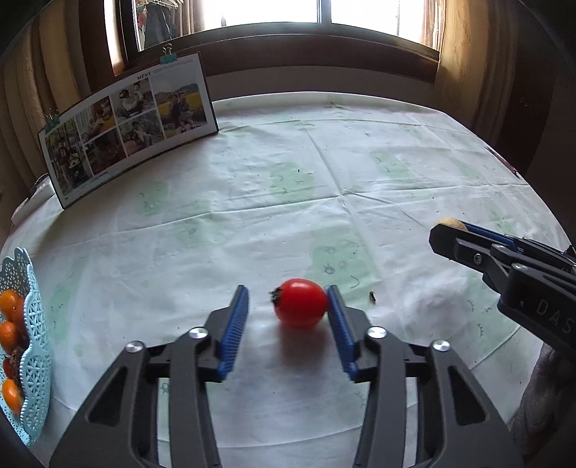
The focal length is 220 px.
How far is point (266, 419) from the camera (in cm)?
8.7
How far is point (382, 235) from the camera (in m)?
0.17
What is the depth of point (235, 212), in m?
0.19
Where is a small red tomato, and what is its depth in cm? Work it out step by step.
Pixel: (301, 302)
Endpoints: (280, 319), (320, 286)
Span in the image = √((320 − 280)² + (319 − 286)²) = 52 px
True span ≈ 2.8 cm
Distance = focal length × true span / span in the image = 220 × 2.8 / 52 = 11.8 cm
